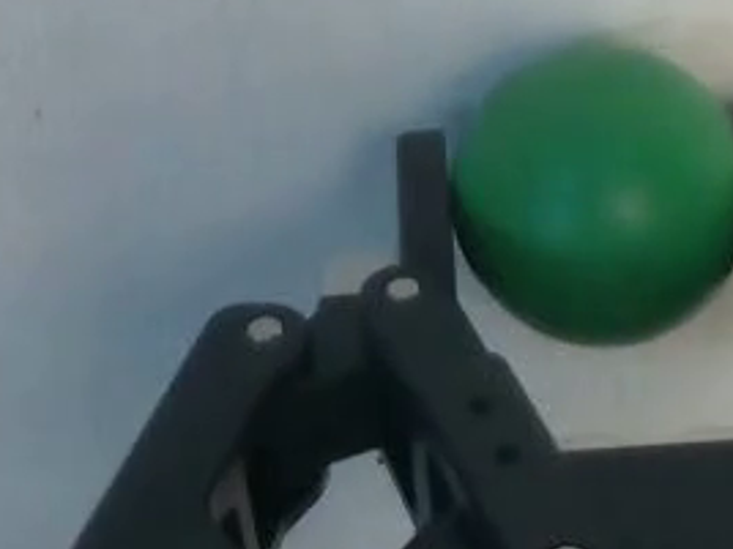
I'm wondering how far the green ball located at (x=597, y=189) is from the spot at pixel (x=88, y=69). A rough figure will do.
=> 8 centimeters
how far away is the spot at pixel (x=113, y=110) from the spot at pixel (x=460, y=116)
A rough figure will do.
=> 5 centimeters
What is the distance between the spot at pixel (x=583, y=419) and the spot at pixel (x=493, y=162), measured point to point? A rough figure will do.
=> 7 centimeters
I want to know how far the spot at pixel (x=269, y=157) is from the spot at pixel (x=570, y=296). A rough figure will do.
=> 6 centimeters
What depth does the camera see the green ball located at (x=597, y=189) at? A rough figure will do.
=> 24 centimeters
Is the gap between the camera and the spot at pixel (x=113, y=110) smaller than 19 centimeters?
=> No
